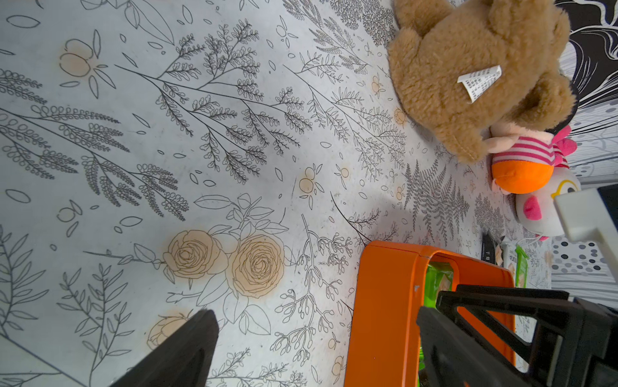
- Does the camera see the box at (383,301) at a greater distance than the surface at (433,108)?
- no
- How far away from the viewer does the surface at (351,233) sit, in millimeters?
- around 196 millimeters
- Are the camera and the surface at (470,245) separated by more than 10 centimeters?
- yes
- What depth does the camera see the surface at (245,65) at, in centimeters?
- around 15.2 centimeters
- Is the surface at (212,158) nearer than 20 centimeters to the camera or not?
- yes
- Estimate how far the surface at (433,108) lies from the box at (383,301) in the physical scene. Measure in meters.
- around 0.172 meters
